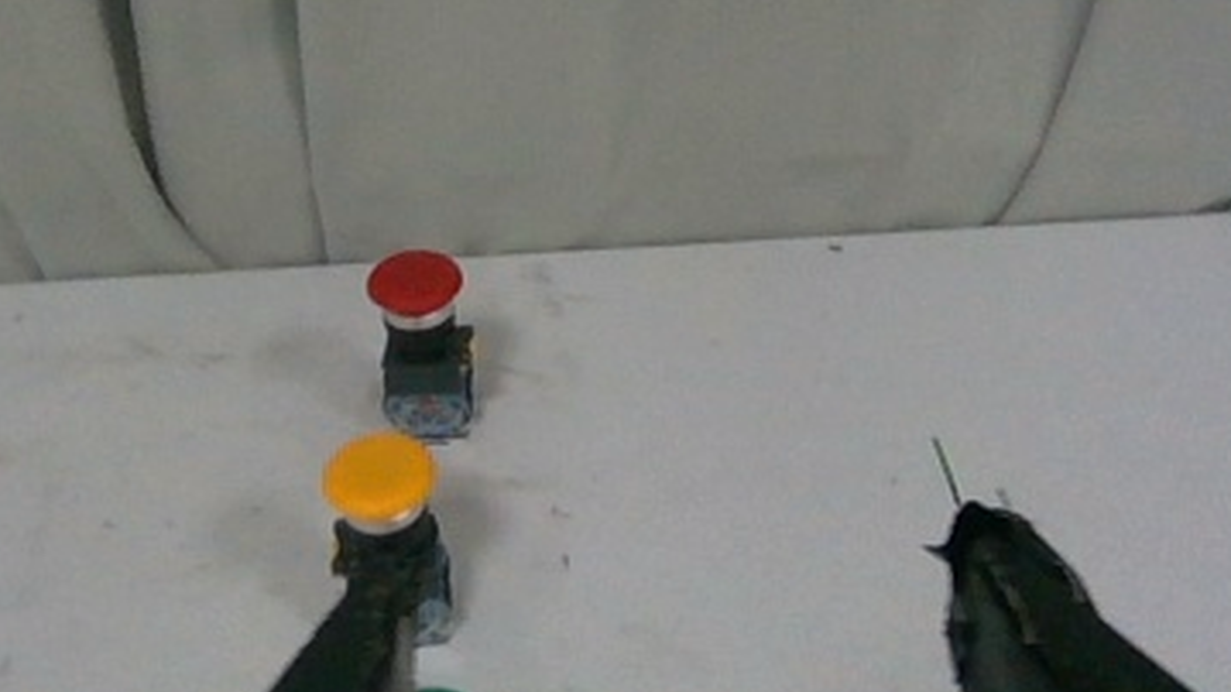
Q1. Taking the yellow cap near x=382, y=474 as the starting point, is the red-capped button up or down in the frame? Format: JSON
A1. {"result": "up"}

Q2. Is the yellow cap near x=382, y=474 more than 9 centimetres wide? Format: JSON
A2. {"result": false}

Q3. which way would the yellow cap near x=382, y=474 have to go, left or right, to be in the middle of the frame horizontally? Format: JSON
A3. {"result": "right"}

